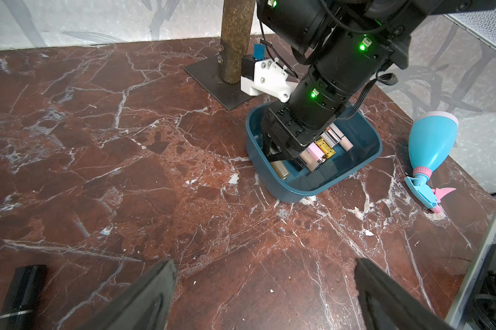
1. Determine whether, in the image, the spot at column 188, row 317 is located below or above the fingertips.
Below
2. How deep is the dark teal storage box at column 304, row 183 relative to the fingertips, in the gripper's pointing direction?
Roughly 220 mm
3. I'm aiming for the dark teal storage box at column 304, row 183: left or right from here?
Right
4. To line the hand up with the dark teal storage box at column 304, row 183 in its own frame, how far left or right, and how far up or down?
Right: 73 mm, down: 93 mm
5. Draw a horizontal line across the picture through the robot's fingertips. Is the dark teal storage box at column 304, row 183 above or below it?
Above
